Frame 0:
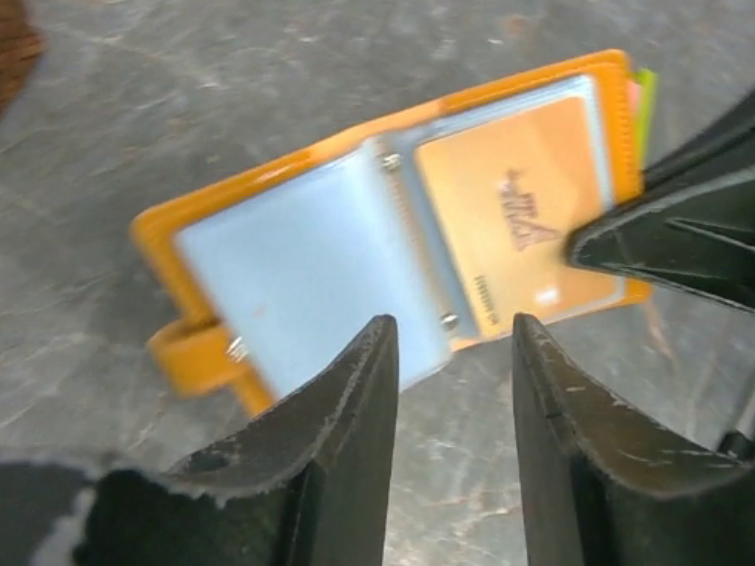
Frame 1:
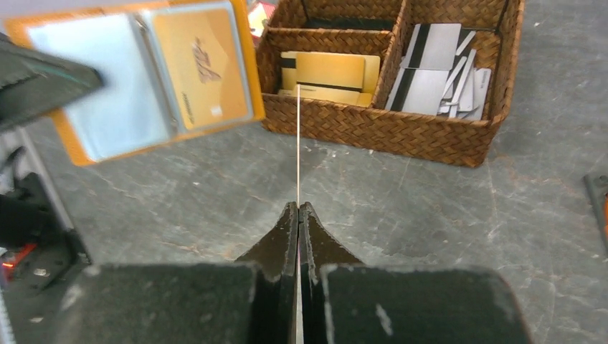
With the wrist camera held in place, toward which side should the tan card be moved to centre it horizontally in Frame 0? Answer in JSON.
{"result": "left"}
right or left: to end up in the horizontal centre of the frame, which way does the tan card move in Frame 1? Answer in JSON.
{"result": "right"}
